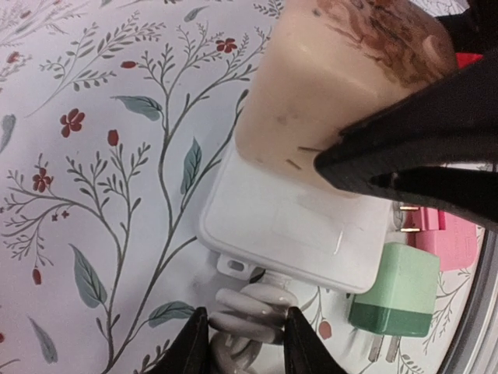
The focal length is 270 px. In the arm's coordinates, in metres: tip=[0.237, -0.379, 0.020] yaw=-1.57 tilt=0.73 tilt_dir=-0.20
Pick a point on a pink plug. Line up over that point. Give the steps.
Pink plug: pixel (445, 235)
Where the gripper would land: (247, 320)
Error right in the picture ≈ 0.123 m
Error up in the picture ≈ 0.030 m
Picture right, in the arm's axes = (cos(yaw), sin(yaw)) = (cos(-1.57), sin(-1.57)) = (0.001, -1.000)
Picture up, in the arm's axes = (-sin(yaw), cos(yaw)) = (1.000, 0.001)
Move = error right · picture right + error up · picture up = 0.123 · (0.001, -1.000) + 0.030 · (1.000, 0.001) = (0.030, -0.123) m
Target = tip + move = (0.237, -0.379) + (0.030, -0.123) = (0.267, -0.502) m
Distance to move = √(0.030² + (-0.123)²) = 0.127 m
Lined up before moving (within 0.02 m)? 0.127 ≥ 0.02, so no
